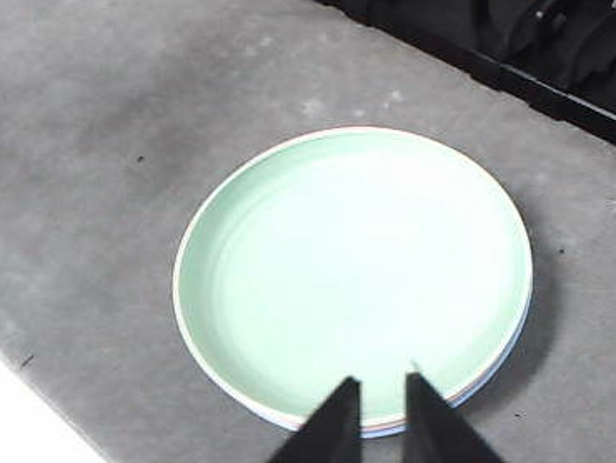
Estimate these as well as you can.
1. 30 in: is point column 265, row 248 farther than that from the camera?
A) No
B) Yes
A
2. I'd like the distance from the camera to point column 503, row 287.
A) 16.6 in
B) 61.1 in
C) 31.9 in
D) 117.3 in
A
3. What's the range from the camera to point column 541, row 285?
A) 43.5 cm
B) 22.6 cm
A
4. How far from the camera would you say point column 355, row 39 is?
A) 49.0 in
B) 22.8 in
B
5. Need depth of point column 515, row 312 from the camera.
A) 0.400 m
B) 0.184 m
A
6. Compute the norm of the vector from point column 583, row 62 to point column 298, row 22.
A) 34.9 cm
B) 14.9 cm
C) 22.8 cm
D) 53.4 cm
C
